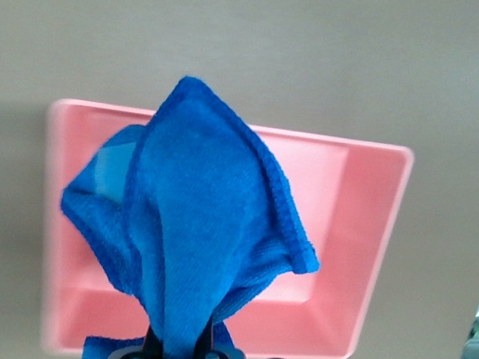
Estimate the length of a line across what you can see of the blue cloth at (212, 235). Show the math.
Real span ~ 10.4 cm
Endpoints: (112, 283), (291, 198)
Span in pixels = sqrt((291 - 112)**2 + (283 - 198)**2) = 198 px
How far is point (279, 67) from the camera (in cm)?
39.0
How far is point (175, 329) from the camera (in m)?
0.144
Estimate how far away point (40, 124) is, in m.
0.375
